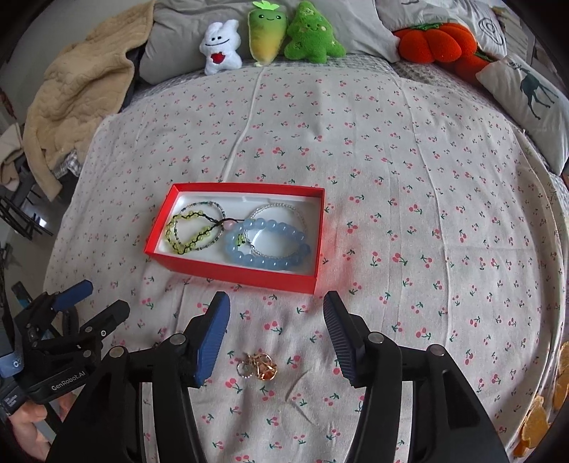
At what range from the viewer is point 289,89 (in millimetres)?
345

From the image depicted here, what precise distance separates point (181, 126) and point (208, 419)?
0.491 metres

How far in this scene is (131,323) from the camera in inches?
8.75

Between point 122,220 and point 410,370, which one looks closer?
point 410,370

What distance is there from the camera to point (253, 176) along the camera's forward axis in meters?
0.294

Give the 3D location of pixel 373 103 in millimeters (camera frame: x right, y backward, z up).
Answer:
(173, -311, 247)

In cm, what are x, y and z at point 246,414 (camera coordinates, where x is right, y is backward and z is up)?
(-3.1, -16.1, -16.9)

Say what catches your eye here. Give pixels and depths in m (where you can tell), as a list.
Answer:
- tan quilted blanket (78, 99)
- yellow-green carrot plush (267, 32)
- orange pumpkin cushion (435, 42)
- white plush (221, 48)
- cherry-print bedspread (391, 160): 0.275 m
- grey pillow (177, 38)

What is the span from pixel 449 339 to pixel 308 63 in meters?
0.659

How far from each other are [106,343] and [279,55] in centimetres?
76.8

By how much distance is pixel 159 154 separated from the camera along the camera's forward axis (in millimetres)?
353

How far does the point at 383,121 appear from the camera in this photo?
30.7 cm

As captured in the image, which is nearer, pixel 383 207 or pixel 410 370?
pixel 410 370

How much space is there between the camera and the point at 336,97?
325 mm

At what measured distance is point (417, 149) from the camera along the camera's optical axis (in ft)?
0.922

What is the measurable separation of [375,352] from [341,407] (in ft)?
0.467

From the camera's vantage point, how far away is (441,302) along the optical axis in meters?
0.180

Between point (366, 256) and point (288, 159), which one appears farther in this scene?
point (288, 159)
